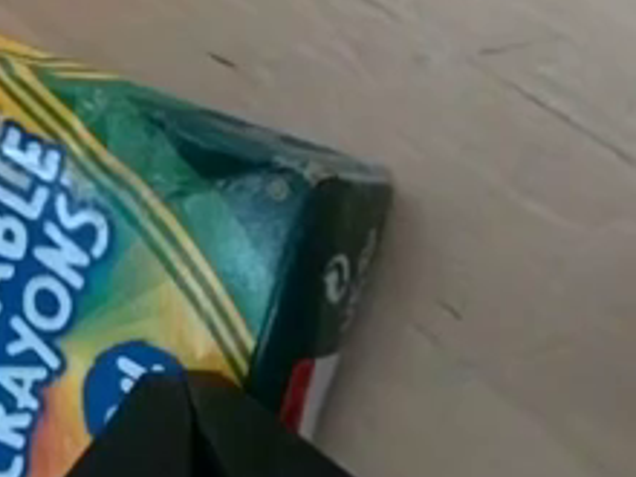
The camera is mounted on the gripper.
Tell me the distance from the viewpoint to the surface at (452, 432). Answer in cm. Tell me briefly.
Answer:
It's roughly 11.8 centimetres from the lens.
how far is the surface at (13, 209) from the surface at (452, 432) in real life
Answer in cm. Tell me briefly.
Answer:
Just about 5.9 centimetres.
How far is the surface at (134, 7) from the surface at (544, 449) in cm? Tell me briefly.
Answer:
I get 8.0 centimetres.
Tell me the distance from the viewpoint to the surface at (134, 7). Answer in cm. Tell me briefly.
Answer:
That's 13.5 centimetres.
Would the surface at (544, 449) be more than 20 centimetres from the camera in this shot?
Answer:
No
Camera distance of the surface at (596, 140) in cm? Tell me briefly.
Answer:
About 11.5 centimetres.
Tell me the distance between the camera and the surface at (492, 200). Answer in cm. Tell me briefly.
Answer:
Around 11.8 centimetres.
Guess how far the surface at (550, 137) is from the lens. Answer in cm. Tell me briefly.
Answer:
Somewhere near 11.7 centimetres.
